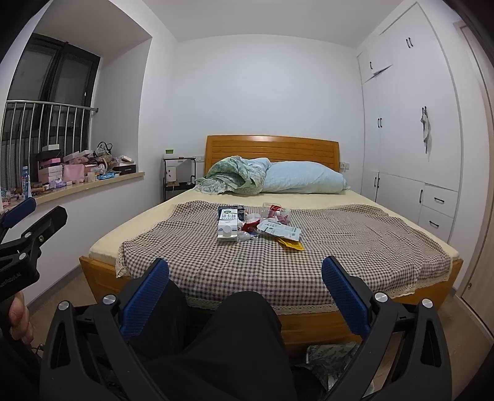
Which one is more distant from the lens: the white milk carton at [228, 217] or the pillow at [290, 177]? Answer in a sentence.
The pillow is the more distant one.
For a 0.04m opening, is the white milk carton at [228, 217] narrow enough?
Nope
